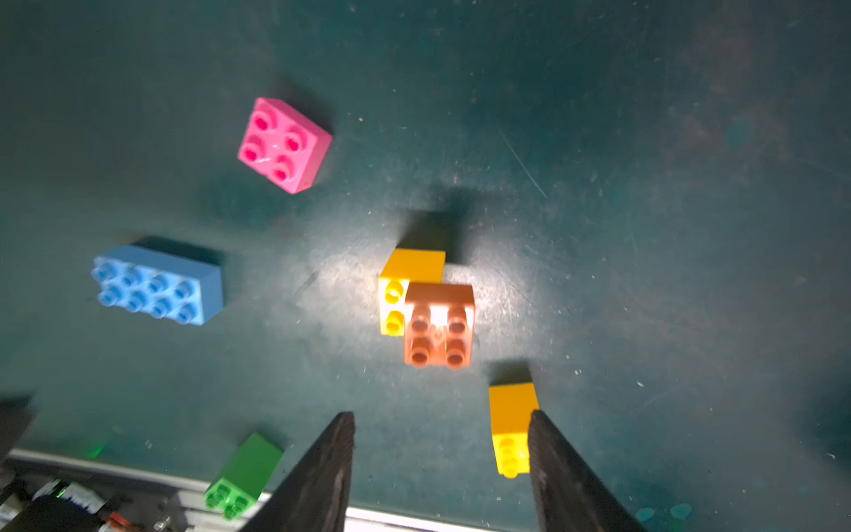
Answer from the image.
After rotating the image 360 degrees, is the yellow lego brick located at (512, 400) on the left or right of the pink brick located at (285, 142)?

Right

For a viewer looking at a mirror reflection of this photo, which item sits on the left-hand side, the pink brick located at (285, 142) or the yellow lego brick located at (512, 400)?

The yellow lego brick

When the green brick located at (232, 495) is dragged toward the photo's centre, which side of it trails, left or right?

Left

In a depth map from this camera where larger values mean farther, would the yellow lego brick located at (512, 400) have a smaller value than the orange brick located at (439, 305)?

No

